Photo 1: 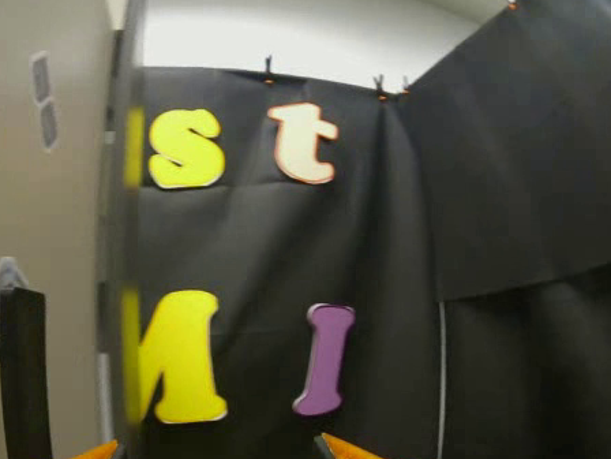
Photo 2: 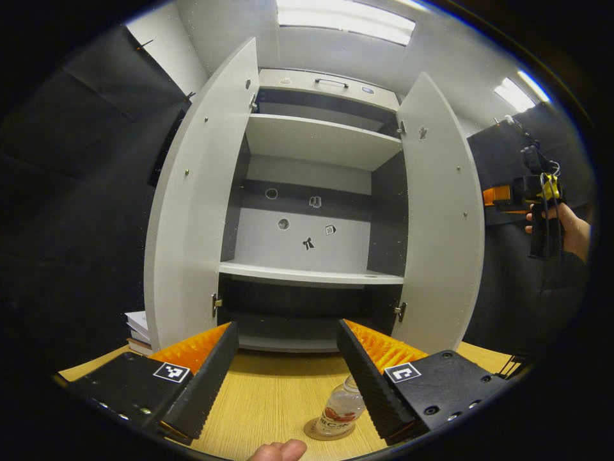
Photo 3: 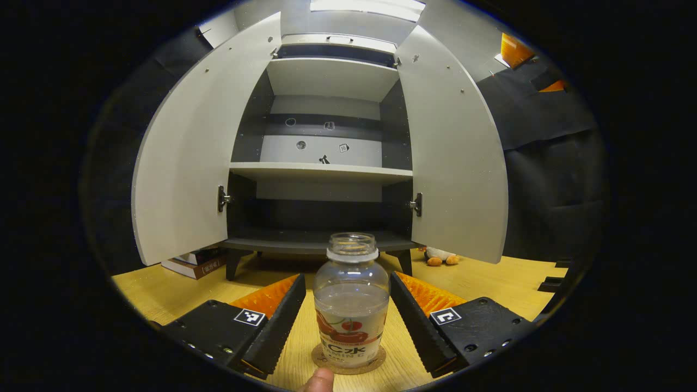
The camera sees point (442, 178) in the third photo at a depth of 32.1 centimetres.
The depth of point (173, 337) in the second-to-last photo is 17.5 centimetres.
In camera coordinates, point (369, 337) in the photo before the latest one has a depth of 11.4 centimetres.
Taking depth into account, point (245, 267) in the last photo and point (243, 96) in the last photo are 55.8 centimetres apart.
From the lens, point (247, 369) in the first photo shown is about 80.5 centimetres away.
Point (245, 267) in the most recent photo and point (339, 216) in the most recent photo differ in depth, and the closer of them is point (245, 267) in the most recent photo.
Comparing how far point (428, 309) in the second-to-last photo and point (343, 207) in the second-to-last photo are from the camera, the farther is point (343, 207) in the second-to-last photo.
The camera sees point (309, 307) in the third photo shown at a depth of 31.3 centimetres.
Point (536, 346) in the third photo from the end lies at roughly 70.9 centimetres from the camera.
